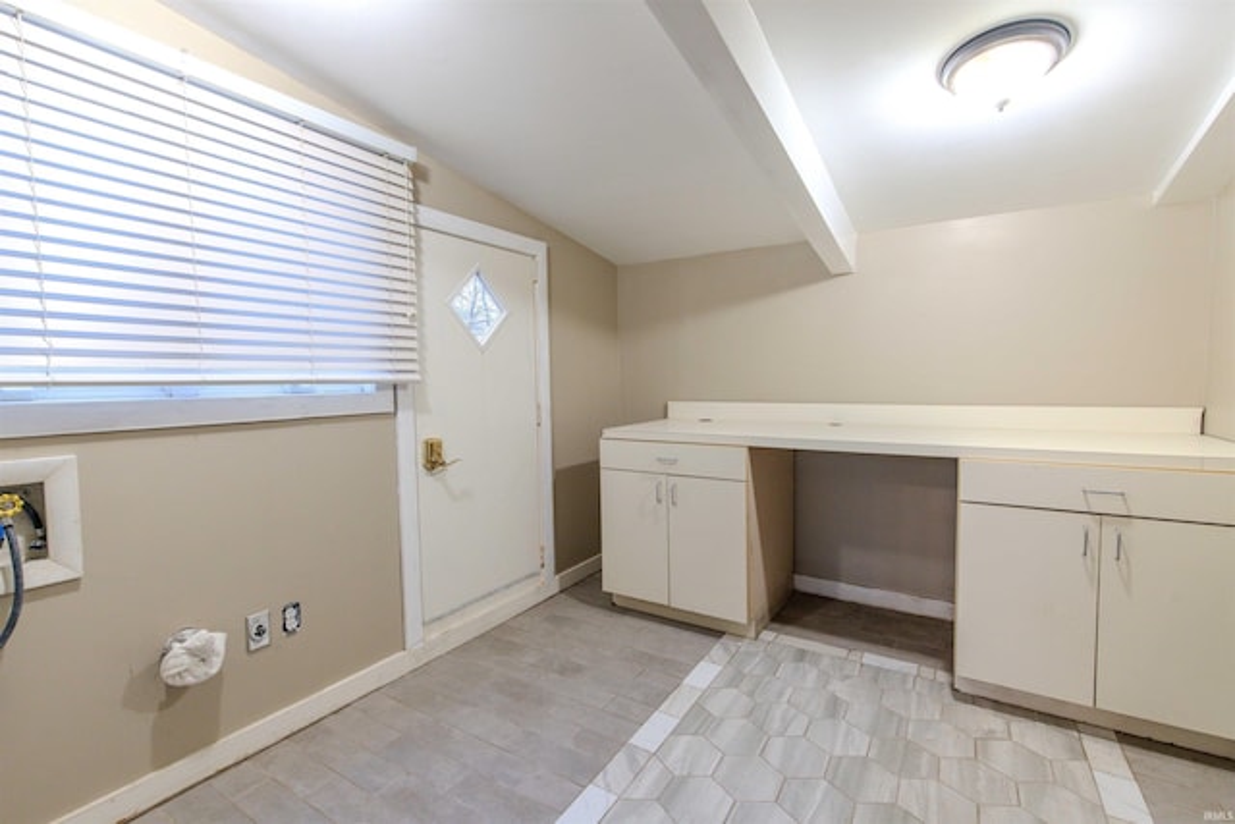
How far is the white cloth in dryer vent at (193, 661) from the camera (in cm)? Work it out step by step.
Opposite edges: (160, 657), (225, 657)
Physical size ≈ 19.2 cm
Size in pixels = 225 - 160 = 65 px
Focal length ≈ 540 px
Distance from the camera = focal length × physical size / size in pixels = 540 × 19.2 / 65 = 159.5 cm
